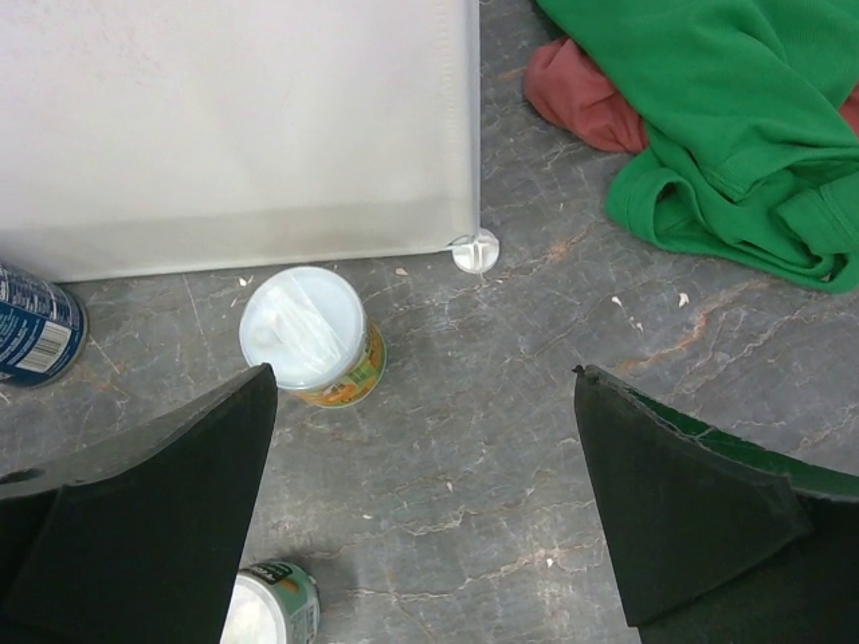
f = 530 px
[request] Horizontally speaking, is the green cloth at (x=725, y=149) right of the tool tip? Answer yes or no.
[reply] yes
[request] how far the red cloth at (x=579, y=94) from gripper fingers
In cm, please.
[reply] about 32.4 centimeters
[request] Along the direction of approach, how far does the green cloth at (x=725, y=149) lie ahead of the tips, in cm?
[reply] about 21.9 centimeters
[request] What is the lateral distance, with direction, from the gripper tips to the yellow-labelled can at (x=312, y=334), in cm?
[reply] 6.5 centimeters to the left
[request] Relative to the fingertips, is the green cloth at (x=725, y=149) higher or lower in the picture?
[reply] higher
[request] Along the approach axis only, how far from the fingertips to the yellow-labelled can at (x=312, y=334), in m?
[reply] about 0.104 meters
